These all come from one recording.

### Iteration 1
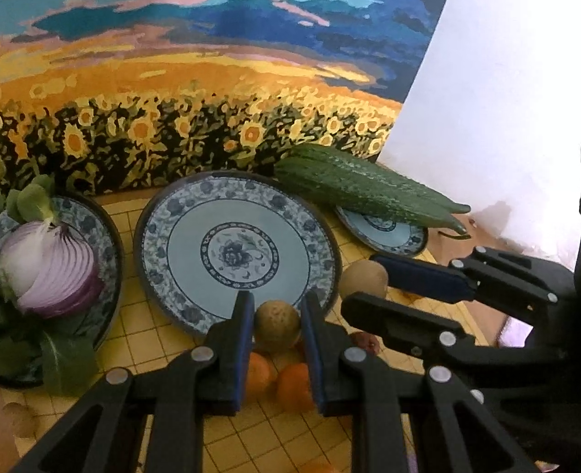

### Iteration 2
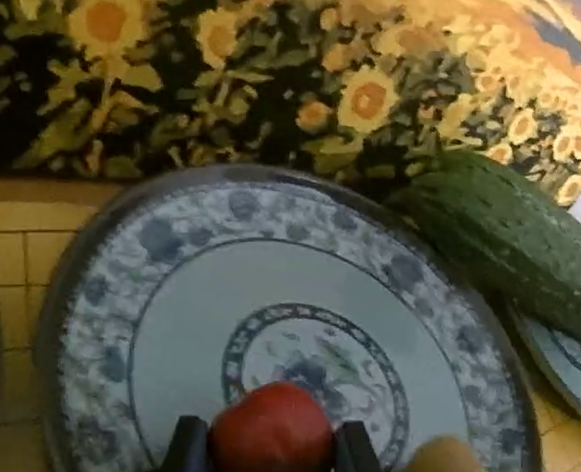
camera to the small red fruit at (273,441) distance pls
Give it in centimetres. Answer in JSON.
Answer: {"estimate_cm": 10.5}
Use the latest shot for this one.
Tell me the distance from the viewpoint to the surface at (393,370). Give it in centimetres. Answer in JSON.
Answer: {"estimate_cm": 17.5}
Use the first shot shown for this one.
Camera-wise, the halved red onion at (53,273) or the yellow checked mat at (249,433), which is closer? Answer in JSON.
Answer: {"estimate": "halved red onion"}
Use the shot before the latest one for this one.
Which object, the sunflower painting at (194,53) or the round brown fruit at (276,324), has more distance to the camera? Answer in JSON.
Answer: {"estimate": "sunflower painting"}
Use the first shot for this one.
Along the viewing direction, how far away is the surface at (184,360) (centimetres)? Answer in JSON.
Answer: {"estimate_cm": 7.3}
